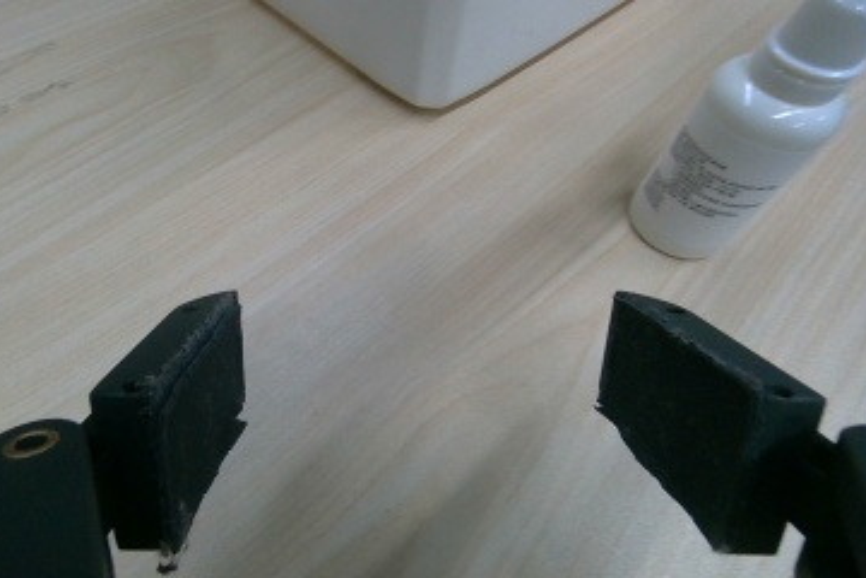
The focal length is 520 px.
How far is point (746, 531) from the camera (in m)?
0.07
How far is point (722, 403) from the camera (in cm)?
7.1
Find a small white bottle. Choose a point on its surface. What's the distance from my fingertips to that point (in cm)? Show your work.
Where the fingertips would meet: at (422, 324), depth ~ 11.4 cm
Small white bottle: at (768, 114), depth ~ 12.0 cm
Forward = object depth - fingertip depth = 12.0 - 11.4 = 0.6 cm
Right of the fingertips ~ 8.1 cm
Down from the fingertips ~ -4.8 cm
Total distance = sqrt(forward**2 + right**2 + down**2) = sqrt(0.6**2 + 8.1**2 + (-4.8)**2) = 9.4 cm
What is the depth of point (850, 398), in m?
0.14
